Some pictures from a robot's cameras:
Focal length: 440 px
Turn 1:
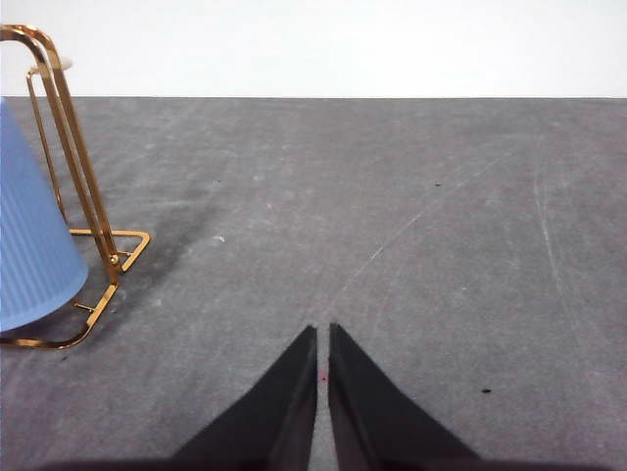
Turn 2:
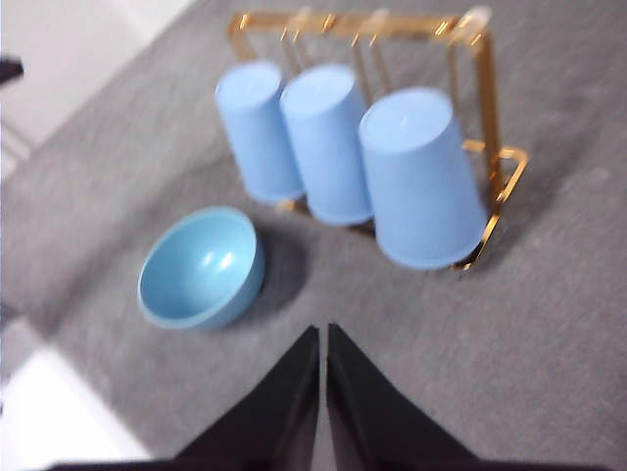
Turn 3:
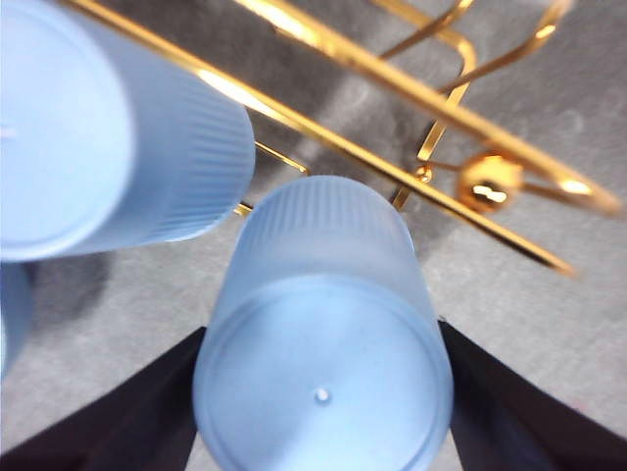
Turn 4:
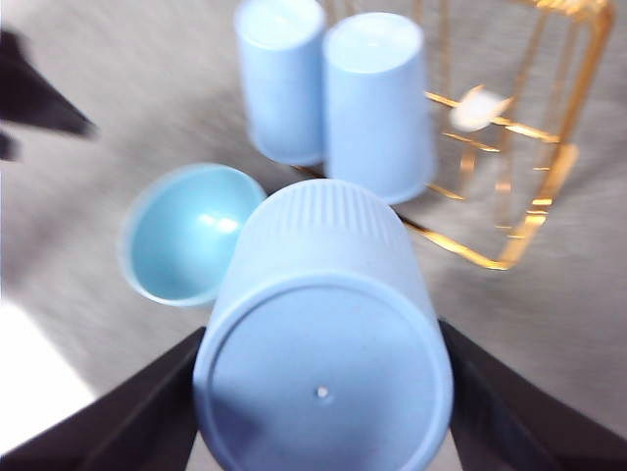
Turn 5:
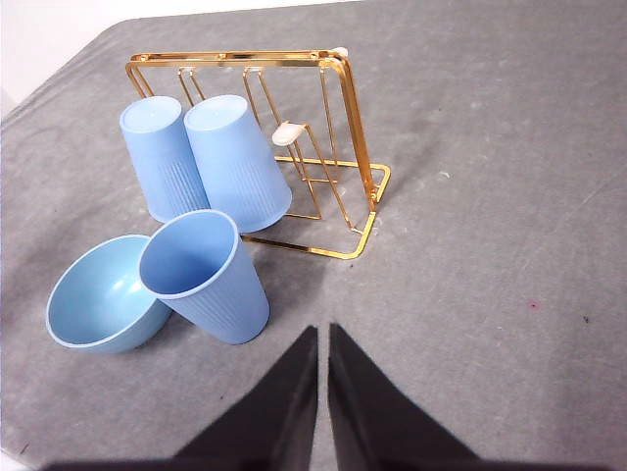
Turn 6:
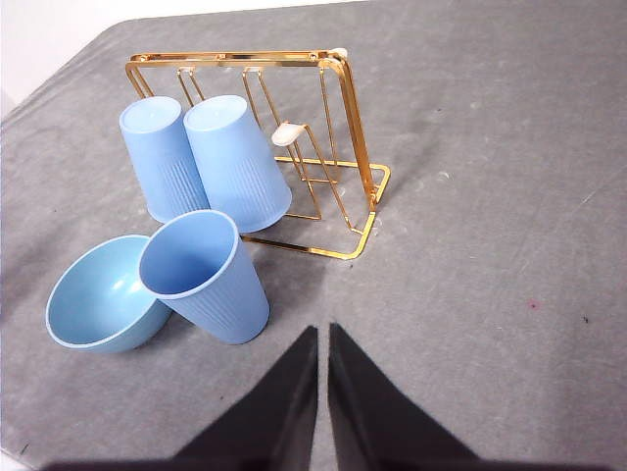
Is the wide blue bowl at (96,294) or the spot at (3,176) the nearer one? the wide blue bowl at (96,294)
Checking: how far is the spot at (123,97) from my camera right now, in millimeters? 748 mm
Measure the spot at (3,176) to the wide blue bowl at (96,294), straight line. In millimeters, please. 394 mm
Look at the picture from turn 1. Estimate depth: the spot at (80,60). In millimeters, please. 678 mm
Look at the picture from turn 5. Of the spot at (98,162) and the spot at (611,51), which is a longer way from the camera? the spot at (98,162)
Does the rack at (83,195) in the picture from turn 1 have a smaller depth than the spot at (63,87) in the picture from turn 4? yes
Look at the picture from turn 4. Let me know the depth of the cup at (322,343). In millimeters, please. 88 mm
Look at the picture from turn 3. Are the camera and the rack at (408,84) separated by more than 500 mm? no
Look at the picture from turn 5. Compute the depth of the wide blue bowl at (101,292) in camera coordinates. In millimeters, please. 446 mm
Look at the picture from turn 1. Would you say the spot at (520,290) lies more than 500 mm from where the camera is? no
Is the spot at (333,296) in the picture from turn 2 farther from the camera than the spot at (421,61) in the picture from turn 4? yes
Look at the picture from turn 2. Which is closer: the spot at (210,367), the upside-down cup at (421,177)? the upside-down cup at (421,177)
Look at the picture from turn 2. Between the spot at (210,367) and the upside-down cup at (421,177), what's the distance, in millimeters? 256 mm
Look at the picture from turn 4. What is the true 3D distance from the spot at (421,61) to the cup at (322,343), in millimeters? 217 mm
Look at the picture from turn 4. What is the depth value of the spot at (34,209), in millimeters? 476 mm
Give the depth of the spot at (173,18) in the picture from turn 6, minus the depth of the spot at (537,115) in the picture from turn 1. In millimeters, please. 313 mm
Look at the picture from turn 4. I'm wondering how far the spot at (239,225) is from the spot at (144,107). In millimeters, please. 225 mm
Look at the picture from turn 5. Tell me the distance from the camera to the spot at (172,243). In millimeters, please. 365 mm
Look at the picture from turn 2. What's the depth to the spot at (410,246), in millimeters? 312 mm
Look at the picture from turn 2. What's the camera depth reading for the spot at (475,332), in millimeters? 325 mm
